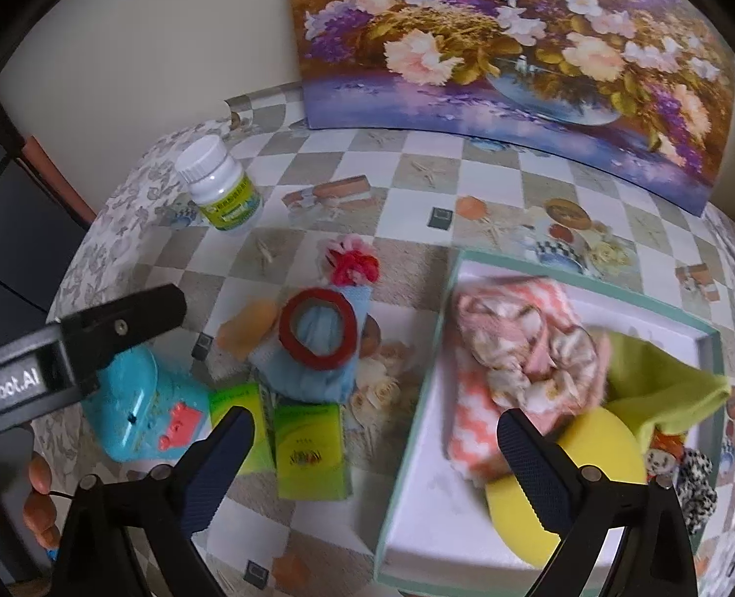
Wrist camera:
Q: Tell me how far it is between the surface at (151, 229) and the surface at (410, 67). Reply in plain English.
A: The real-world distance between the surface at (151, 229) and the surface at (410, 67) is approximately 39.9 cm.
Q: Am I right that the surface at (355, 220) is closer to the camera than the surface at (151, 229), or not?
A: Yes
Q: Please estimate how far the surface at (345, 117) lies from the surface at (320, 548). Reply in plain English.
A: In the real scene, the surface at (345, 117) and the surface at (320, 548) are separated by 45.0 cm, point to point.
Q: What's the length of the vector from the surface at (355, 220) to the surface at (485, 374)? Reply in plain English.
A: The surface at (485, 374) lies at a distance from the surface at (355, 220) of about 18.1 cm.
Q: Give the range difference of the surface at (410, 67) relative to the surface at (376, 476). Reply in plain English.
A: The depth gap between the surface at (376, 476) and the farther surface at (410, 67) is 9.4 cm.
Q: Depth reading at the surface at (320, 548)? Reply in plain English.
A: The camera depth at the surface at (320, 548) is 15.3 cm.
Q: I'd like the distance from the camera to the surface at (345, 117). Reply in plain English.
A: The estimated depth of the surface at (345, 117) from the camera is 34.0 cm.
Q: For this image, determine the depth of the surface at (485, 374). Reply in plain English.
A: From where the picture was taken, the surface at (485, 374) is about 15.9 cm away.
